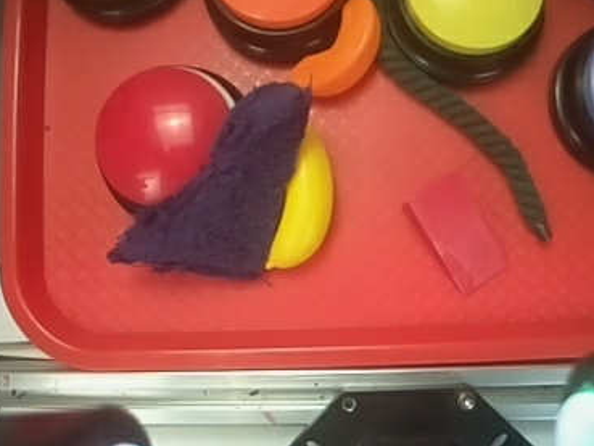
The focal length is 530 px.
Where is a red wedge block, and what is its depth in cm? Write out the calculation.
Position in the image: (457, 227)
Opposite edges: (429, 185), (492, 279)
Size in the image = √((492 − 429)² + (279 − 185)²) = 113 px
True size ≈ 6.1 cm
Distance from the camera = focal length × true size / size in the image = 530 × 6.1 / 113 = 28.6 cm
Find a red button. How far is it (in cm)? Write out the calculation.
Position in the image: (161, 134)
Opposite edges: (122, 201), (186, 66)
Size in the image = √((186 − 122)² + (201 − 66)²) = 149 px
True size ≈ 7.5 cm
Distance from the camera = focal length × true size / size in the image = 530 × 7.5 / 149 = 26.7 cm
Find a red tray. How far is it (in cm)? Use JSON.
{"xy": [358, 330], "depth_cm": 28.9}
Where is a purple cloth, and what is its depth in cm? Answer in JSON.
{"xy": [219, 198], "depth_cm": 24.9}
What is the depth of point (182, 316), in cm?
28.8
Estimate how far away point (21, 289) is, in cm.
27.9
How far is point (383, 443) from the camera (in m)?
0.255
